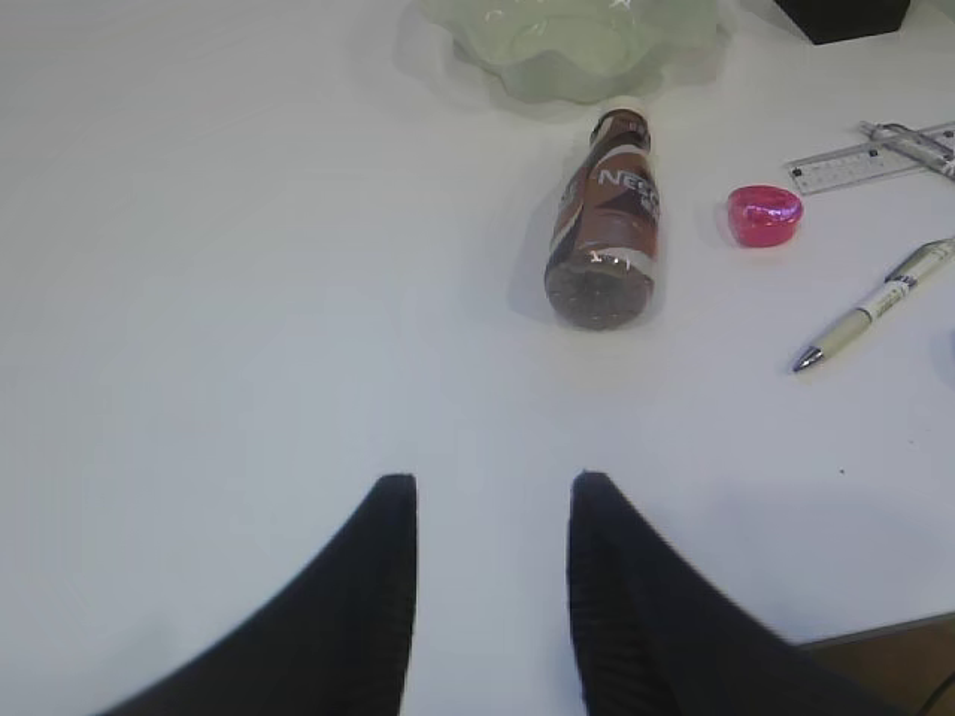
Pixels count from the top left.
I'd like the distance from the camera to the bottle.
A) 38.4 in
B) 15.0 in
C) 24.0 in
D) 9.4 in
B) 15.0 in
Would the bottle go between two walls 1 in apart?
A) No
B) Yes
A) No
